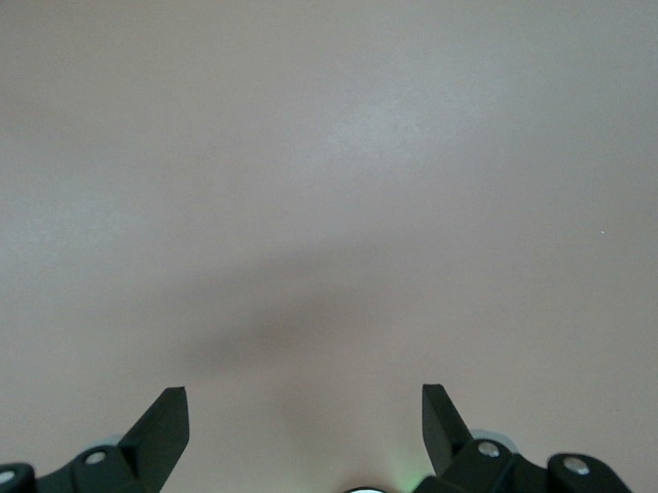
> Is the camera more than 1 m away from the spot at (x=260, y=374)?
No
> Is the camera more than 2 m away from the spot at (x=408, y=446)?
No
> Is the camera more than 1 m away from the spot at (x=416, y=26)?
No
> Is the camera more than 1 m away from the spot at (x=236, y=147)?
No
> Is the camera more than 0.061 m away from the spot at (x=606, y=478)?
Yes
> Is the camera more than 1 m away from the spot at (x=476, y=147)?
No
